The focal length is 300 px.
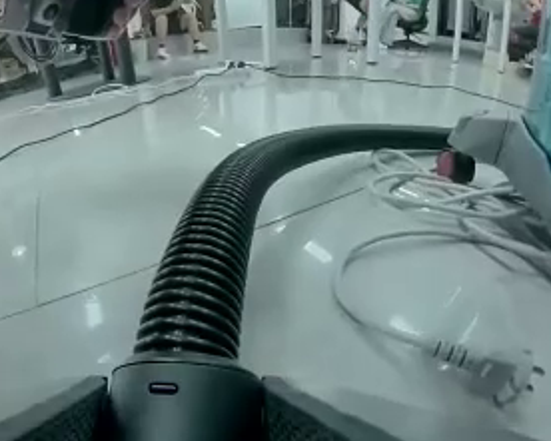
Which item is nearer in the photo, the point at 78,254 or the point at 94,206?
the point at 78,254

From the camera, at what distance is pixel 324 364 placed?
0.19 meters

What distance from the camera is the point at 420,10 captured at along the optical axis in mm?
4320

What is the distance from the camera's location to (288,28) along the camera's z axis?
5.07m

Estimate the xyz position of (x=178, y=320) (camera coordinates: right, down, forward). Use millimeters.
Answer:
(-32, 35, 97)

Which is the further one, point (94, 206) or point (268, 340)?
point (94, 206)

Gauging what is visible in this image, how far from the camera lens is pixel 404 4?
427.5 centimetres

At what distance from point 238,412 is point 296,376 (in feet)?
0.33

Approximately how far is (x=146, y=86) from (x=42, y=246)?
1.14 meters

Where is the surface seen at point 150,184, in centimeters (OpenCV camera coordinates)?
(-16.7, -5.0, 38.3)

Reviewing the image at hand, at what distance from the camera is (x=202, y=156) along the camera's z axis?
46.7 cm

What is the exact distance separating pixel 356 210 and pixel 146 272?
23.1 centimetres

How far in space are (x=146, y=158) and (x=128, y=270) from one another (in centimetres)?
28.1

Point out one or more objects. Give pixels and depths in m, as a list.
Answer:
- vacuum hose [202, 248]: 0.114 m

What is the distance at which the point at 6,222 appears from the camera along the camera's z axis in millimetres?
290

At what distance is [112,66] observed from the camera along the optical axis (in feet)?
5.07

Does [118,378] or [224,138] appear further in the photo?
[224,138]

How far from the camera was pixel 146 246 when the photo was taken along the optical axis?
10.67 inches
